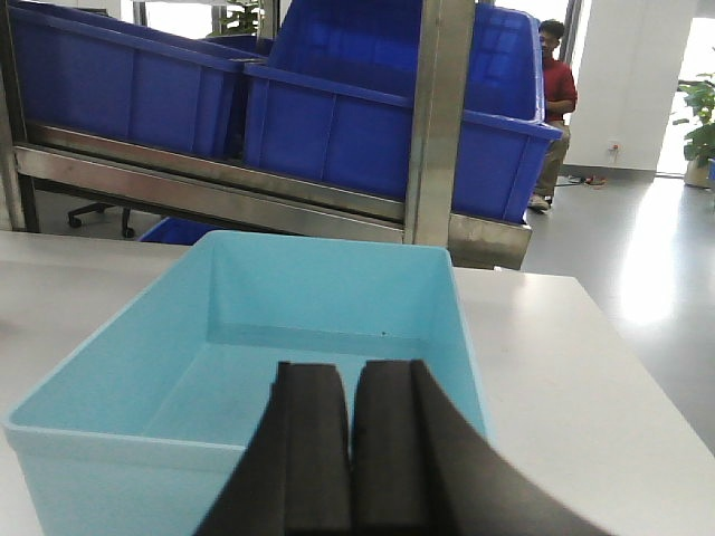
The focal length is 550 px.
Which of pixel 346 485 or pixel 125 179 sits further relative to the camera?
pixel 125 179

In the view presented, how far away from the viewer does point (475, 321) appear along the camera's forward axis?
24.75 inches

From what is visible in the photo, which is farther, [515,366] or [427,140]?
[427,140]

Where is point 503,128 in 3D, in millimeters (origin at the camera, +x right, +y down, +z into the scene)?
(203, -167, 758)

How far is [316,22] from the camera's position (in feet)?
3.084

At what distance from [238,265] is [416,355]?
198mm

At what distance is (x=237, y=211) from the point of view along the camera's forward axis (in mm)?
811

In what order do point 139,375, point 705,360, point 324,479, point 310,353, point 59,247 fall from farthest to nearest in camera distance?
point 705,360, point 59,247, point 310,353, point 139,375, point 324,479

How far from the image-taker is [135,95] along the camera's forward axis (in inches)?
31.77

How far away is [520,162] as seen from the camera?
30.55 inches

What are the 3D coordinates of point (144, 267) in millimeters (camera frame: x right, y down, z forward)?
(-271, 22, 720)

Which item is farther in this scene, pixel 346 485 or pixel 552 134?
pixel 552 134

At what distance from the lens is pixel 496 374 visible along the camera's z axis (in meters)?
0.530

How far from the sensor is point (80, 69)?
0.799 metres

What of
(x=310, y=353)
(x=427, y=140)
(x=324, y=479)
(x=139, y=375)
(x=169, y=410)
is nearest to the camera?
(x=324, y=479)

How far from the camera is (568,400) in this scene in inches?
19.61

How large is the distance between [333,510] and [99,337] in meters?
0.328

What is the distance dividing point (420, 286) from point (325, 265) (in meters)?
0.097

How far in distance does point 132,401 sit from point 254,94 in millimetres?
512

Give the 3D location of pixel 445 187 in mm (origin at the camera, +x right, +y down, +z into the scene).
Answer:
(119, -84, 724)

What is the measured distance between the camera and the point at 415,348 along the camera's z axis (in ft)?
1.821

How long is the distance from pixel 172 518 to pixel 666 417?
409 mm

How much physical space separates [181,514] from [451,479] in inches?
10.51
